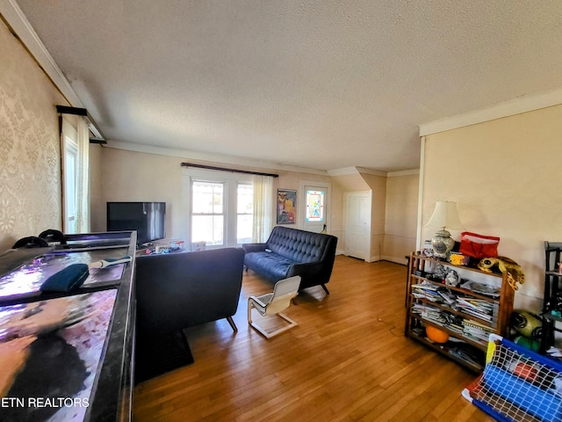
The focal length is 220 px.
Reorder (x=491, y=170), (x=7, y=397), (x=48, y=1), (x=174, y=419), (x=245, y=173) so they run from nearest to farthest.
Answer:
(x=7, y=397) < (x=48, y=1) < (x=174, y=419) < (x=491, y=170) < (x=245, y=173)

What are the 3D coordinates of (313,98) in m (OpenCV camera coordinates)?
(0.29, -1.01, 1.96)

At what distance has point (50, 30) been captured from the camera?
125 cm

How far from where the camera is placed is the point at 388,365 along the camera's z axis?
186 centimetres

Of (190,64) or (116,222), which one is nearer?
(190,64)

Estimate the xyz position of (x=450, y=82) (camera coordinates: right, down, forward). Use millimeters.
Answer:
(1273, -969, 1635)

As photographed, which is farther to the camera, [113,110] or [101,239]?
[113,110]

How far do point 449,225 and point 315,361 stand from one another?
173 cm

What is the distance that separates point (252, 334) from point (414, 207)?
4.64 metres

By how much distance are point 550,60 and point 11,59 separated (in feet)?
10.3

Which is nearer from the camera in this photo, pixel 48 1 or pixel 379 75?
pixel 48 1

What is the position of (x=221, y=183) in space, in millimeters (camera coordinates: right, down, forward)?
(-1216, -568, 4453)

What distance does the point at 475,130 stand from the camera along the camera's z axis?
2111mm

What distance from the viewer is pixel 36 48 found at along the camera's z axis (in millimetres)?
1326

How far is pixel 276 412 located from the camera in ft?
4.64

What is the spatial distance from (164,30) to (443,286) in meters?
2.90

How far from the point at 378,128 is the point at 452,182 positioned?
100 cm

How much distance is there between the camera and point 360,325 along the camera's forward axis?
8.05ft

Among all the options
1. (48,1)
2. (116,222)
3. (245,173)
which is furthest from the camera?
(245,173)

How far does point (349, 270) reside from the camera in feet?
15.2

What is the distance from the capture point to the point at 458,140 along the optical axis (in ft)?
7.28

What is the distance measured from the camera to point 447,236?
2012 mm

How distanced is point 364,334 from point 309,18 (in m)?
2.68
